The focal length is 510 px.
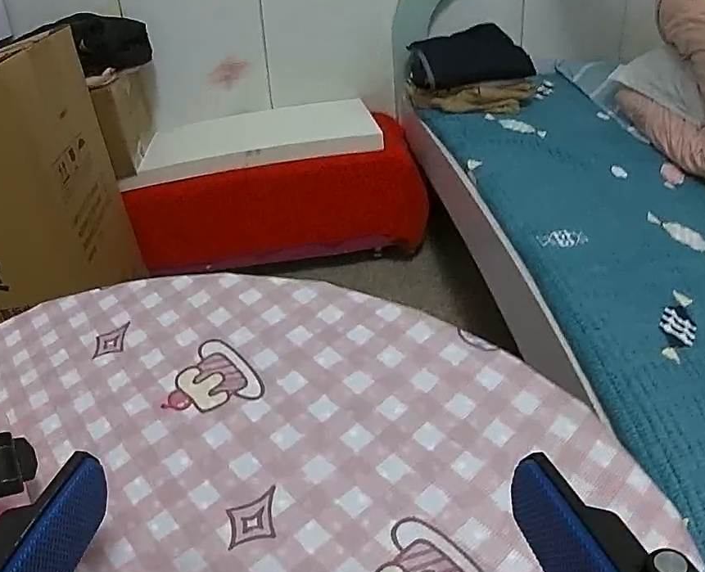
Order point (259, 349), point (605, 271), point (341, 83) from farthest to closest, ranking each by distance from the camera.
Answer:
1. point (341, 83)
2. point (605, 271)
3. point (259, 349)

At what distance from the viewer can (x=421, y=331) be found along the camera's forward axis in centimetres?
28.3

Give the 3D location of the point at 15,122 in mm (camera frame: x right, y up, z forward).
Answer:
(-542, 280, 663)

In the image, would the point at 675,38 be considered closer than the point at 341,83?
Yes

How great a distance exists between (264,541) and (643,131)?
1355mm

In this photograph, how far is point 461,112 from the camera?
48.53 inches

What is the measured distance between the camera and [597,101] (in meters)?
1.318

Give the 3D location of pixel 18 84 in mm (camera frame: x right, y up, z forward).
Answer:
(-540, 347, 655)

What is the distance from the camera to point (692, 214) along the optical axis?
879 millimetres

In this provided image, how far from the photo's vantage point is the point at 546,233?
0.834 m

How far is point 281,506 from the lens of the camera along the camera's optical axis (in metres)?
0.205

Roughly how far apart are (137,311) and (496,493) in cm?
24.1

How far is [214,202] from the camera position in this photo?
1.199 m

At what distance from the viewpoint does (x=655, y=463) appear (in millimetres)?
488

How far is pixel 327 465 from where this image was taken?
0.722 ft

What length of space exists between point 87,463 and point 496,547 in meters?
0.165

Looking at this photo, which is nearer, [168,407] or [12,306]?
[168,407]

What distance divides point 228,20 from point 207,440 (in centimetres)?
134.1

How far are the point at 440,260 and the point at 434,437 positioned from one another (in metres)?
1.239

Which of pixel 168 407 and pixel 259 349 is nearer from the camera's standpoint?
pixel 168 407

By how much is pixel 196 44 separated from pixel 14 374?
1.275 meters

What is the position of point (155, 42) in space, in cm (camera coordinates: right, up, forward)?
(-54.3, 70.5, 124.7)

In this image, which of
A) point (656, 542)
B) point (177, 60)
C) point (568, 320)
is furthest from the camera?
point (177, 60)
